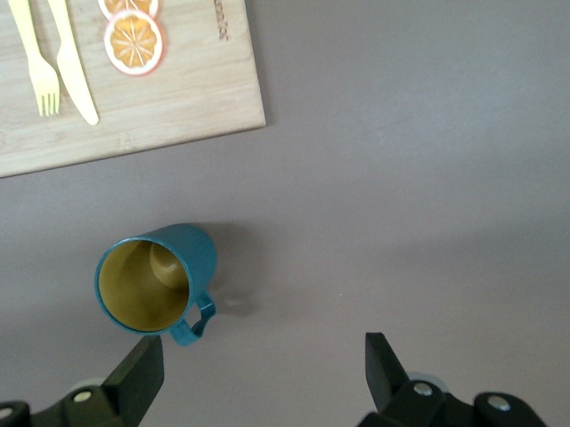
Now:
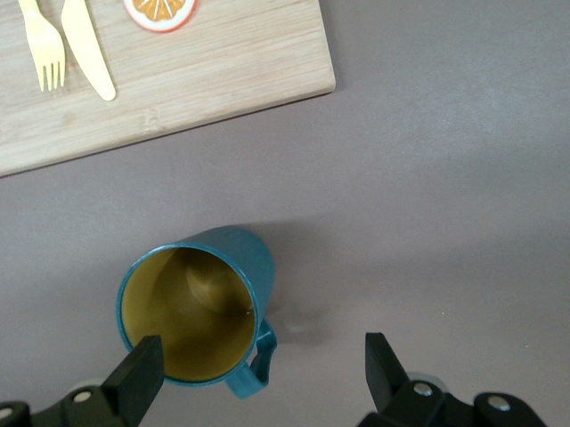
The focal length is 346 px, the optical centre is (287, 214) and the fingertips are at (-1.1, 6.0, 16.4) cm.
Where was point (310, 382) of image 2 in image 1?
[240, 342]
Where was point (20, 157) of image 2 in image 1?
[20, 164]
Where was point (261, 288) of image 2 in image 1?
[202, 272]
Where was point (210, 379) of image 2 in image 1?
[158, 330]
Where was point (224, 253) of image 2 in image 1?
[174, 247]
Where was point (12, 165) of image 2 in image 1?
[13, 169]
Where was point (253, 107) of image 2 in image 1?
[203, 135]
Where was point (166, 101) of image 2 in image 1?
[137, 128]
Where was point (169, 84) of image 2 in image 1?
[140, 115]
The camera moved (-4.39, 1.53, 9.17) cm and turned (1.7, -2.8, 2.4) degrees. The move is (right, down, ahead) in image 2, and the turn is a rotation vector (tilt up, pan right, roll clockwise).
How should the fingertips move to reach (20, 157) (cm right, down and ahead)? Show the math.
Match in image 1: (20, 164)
Lens distortion: small
With the camera's turn undone = (20, 164) rotated by (-1.7, 2.8, -2.4) degrees = (45, 186)
Parallax in y = 186 - 157 = 29 px
Pixels from centre = 186 - 214 = -28 px
Depth = (focal length × move down - pixels from centre × move ahead) / parallax = (346 × 1.53 - (-28) × 9.17) / 29 = (529.38 - (-256.76)) / 29 = 786.14 / 29 = 27.1 cm
Right of the camera ≈ -21.2 cm
Down from the camera ≈ -4.5 cm
From the fingertips = (right, down, depth) - fingertips = (-21.2, -4.5, 27.1) - (-1.1, 6.0, 16.4) = (-20.1, -10.5, 10.7) cm
Between the fingers? no
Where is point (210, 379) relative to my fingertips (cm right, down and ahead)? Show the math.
Match in image 1: (158, 330)
Lens distortion: small
With the camera's turn undone = (158, 330) rotated by (-1.7, 2.8, -2.4) degrees = (181, 344)
Parallax in y = 344 - 379 = -35 px
Pixels from centre = 344 - 214 = 130 px
Depth = (focal length × move down - pixels from centre × move ahead) / parallax = (346 × 1.53 - 130 × 9.17) / (-35) = (529.38 - 1192.1) / (-35) = -662.72 / (-35) = 18.9 cm
Right of the camera = (x - centre x) × depth / focal length = (210 - 287) × 18.9 / 346 = -4.2 cm
Down from the camera = (y - centre y) × depth / focal length = (379 - 214) × 18.9 / 346 = 9.0 cm
From the fingertips = (right, down, depth) - fingertips = (-4.2, 9.0, 18.9) - (-1.1, 6.0, 16.4) = (-3.1, 3.0, 2.5) cm
Between the fingers? no
